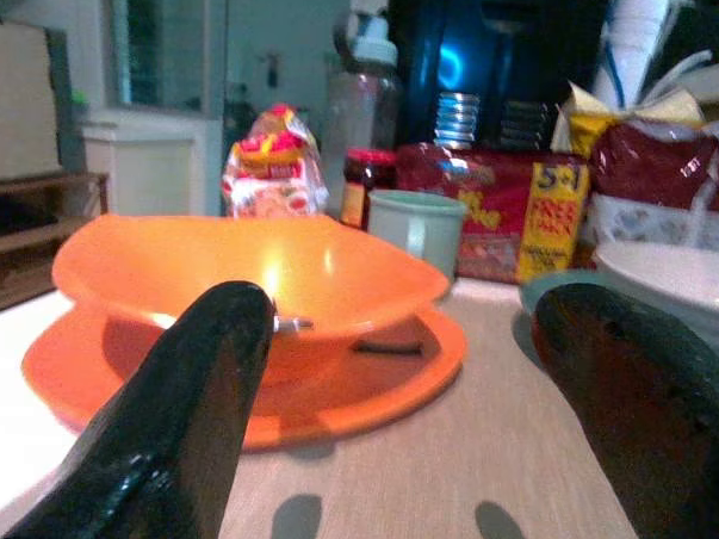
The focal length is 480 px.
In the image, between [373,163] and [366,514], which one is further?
[373,163]

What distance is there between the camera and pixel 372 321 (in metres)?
0.194

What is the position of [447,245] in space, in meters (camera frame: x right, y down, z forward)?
(0.069, -0.019, 0.378)

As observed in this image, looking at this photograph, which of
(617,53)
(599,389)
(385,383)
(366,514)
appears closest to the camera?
(599,389)

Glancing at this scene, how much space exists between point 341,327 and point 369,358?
0.087 m

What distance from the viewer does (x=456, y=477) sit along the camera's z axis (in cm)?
19.8

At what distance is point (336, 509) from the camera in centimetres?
17.7

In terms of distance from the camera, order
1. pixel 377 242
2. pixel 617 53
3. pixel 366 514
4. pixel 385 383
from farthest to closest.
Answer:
1. pixel 617 53
2. pixel 377 242
3. pixel 385 383
4. pixel 366 514

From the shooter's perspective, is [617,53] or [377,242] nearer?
[377,242]

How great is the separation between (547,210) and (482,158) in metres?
0.076

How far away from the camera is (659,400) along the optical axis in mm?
66

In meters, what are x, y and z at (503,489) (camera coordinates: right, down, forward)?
(0.058, 0.089, 0.194)

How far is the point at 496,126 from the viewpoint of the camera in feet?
2.032

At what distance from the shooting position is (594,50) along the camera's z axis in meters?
0.576

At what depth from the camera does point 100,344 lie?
10.10 inches

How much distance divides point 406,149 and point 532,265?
0.162 m

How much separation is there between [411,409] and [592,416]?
0.528ft

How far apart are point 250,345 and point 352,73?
52.5 centimetres

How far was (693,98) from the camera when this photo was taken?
545 millimetres

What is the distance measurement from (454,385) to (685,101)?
502 mm

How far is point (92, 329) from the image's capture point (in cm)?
26.8

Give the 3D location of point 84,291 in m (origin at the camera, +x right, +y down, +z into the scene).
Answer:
(-0.108, 0.009, 0.190)
